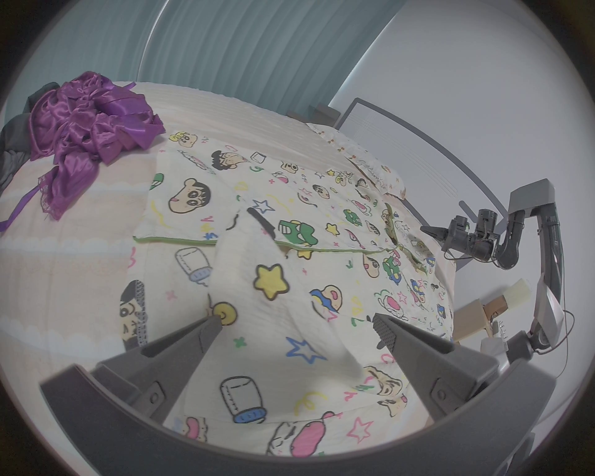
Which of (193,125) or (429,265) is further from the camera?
(429,265)

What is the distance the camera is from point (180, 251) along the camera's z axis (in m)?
0.108

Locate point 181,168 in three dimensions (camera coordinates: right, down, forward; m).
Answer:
(-0.134, -0.082, 0.154)

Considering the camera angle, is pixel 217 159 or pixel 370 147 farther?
pixel 370 147

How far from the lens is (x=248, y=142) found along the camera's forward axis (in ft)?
1.047

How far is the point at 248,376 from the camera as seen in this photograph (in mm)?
76

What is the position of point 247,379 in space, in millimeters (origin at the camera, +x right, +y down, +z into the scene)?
(-29, 85, 74)

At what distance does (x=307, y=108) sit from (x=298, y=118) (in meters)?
0.238

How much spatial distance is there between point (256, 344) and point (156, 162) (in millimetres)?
231

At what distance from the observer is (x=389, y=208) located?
0.387 meters

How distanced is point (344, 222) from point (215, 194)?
20.4cm

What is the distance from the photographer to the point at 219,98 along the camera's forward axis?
1.940ft

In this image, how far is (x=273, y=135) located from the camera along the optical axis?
17.81 inches

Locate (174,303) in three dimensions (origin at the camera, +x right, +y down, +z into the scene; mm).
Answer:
(-79, 43, 84)

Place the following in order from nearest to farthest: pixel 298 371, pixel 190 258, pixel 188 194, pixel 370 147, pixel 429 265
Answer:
pixel 298 371 → pixel 190 258 → pixel 188 194 → pixel 429 265 → pixel 370 147

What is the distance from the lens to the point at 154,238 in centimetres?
10.1

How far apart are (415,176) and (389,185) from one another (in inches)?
14.79

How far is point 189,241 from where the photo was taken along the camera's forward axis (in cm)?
11.5

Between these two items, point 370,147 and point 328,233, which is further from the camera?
point 370,147

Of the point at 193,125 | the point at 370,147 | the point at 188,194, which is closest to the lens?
the point at 188,194

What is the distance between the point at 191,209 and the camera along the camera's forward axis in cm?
13.2

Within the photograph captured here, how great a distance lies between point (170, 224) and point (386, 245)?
345 mm

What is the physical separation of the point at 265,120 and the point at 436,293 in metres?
0.840
